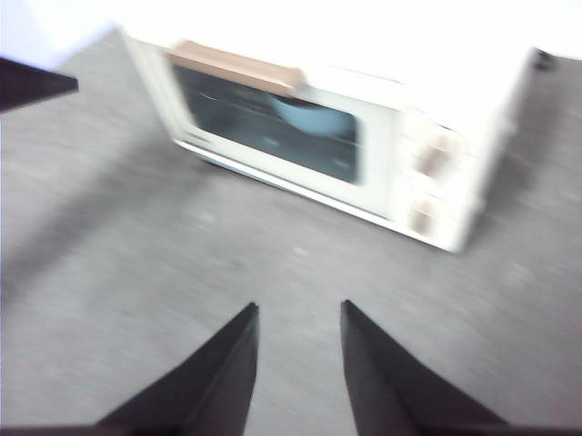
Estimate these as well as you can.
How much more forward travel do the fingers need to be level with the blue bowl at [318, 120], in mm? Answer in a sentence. The gripper's remaining advance to be level with the blue bowl at [318, 120] is 286 mm.
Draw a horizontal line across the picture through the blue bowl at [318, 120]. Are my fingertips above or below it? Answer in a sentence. In the picture, the fingertips are below the blue bowl at [318, 120].
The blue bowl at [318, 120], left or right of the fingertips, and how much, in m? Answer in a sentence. The left-right offset of the blue bowl at [318, 120] with respect to the end effector is 0.019 m to the right.
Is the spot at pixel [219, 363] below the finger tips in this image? Yes.
